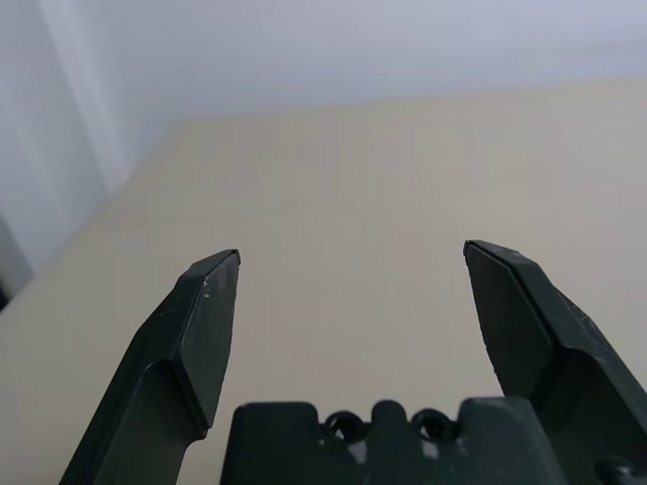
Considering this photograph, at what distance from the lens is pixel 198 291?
0.094m

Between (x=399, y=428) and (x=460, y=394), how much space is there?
7.74 inches

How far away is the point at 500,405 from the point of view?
0.061 meters

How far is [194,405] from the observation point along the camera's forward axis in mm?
85

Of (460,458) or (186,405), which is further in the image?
(186,405)

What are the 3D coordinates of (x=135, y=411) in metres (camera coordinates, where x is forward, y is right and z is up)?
(0.069, -0.033, -0.029)

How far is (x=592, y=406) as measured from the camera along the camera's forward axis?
0.070 metres

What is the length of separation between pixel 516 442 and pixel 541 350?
0.029 metres

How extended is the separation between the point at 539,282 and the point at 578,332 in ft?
0.055

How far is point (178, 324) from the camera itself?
0.083 m

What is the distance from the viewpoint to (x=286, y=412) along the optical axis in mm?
62

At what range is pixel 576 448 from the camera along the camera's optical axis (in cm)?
7.4

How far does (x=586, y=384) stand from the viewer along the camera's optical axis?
72mm

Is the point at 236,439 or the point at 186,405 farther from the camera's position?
the point at 186,405

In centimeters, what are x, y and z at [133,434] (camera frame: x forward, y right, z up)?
(6.8, -3.3, -3.3)

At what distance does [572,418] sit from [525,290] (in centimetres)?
2.7

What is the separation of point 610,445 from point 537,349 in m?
0.019

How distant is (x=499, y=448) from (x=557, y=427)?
0.033 m

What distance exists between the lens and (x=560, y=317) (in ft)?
0.262

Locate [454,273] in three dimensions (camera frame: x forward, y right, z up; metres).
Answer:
(0.323, 0.103, -0.023)
